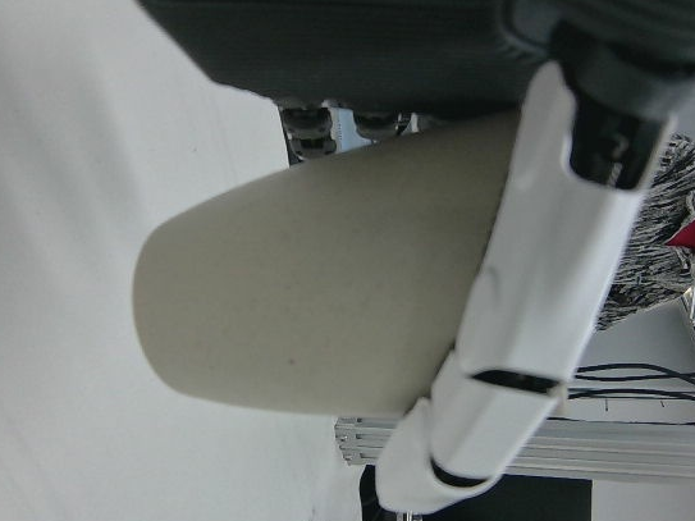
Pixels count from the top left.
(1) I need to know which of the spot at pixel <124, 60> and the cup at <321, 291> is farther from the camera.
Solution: The spot at pixel <124, 60> lies farther out.
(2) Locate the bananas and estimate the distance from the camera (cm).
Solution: I don't see the bananas anywhere in the frame.
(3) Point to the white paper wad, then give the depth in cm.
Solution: This photo doesn't show any white paper wad.
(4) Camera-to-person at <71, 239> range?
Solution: I can't see the person here.
